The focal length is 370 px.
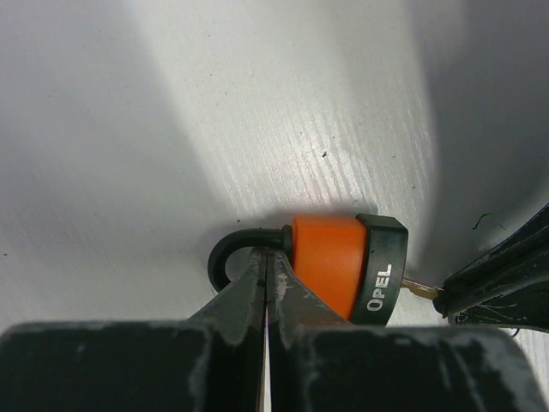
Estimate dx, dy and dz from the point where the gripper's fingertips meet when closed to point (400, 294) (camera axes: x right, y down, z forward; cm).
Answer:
(6.0, 2.1, 2.0)

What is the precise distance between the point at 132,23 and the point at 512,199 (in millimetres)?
171

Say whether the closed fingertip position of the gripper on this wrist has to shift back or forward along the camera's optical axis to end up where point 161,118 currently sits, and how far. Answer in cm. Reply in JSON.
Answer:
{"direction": "back", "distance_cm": 1.9}

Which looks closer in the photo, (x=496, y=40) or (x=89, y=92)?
(x=89, y=92)

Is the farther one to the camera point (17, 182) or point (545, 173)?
point (545, 173)

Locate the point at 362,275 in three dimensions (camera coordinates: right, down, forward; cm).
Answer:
(3.2, 2.6, 13.5)

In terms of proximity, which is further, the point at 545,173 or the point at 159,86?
the point at 545,173

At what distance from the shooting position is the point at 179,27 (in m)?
0.12

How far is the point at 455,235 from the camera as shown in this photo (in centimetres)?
16.6

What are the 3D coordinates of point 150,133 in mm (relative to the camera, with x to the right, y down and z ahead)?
(-44, -26, 130)

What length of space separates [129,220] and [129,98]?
0.04m

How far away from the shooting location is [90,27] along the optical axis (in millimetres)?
119

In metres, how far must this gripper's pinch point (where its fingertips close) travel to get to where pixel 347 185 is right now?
0.04

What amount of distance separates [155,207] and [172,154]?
21mm

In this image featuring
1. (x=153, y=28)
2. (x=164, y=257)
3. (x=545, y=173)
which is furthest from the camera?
(x=545, y=173)

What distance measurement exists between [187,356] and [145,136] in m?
0.11

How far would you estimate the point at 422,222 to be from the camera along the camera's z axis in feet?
0.53

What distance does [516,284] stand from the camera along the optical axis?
0.13 m

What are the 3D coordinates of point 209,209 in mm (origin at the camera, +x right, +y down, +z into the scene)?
(-25, 1, 141)

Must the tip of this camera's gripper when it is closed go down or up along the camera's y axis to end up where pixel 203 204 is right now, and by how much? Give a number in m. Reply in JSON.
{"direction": "up", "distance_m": 0.020}

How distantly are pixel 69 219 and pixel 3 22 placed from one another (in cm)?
6.5

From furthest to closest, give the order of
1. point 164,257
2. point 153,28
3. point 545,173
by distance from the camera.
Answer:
1. point 545,173
2. point 164,257
3. point 153,28

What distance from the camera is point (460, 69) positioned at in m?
0.15

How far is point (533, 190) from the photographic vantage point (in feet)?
0.55

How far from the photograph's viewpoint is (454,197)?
16.1 cm

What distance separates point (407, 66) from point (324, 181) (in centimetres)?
5.4

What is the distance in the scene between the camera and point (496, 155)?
15.9 centimetres
